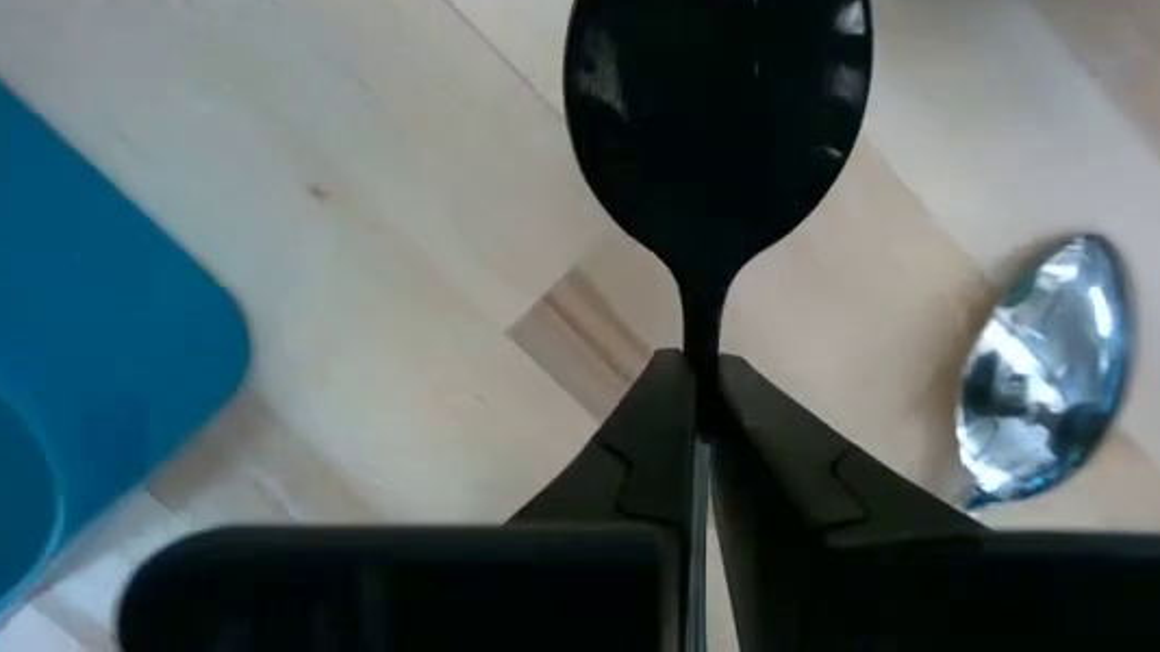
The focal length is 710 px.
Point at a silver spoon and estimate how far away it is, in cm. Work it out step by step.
Position in the image: (1048, 368)
Endpoints: (1024, 498), (1068, 238)
Span in the image = √((1068 - 1024)² + (498 - 238)²) = 264 px
True span ≈ 5.9 cm
Depth = focal length · true span / span in the image = 710 · 5.9 / 264 = 15.9 cm
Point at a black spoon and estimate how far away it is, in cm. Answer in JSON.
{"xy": [722, 53], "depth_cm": 9.1}
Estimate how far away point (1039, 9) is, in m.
0.147
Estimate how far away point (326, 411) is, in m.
0.163
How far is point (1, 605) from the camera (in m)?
0.160
